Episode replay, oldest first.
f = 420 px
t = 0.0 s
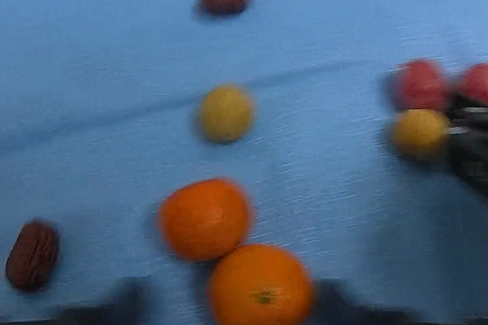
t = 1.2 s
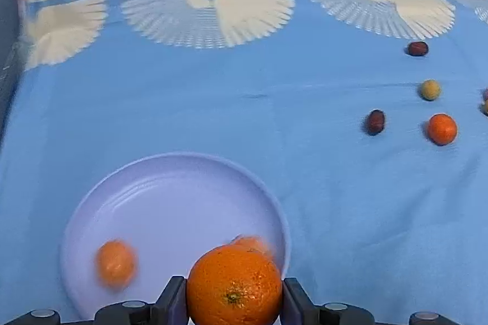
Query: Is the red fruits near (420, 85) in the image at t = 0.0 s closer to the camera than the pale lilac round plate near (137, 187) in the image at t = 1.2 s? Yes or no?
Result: Yes.
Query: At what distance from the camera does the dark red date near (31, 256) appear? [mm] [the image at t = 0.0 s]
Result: 157
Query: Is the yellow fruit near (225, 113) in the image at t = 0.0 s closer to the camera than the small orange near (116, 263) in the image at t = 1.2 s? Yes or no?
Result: Yes.
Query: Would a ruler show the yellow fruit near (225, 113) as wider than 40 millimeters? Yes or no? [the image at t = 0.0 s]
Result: No.
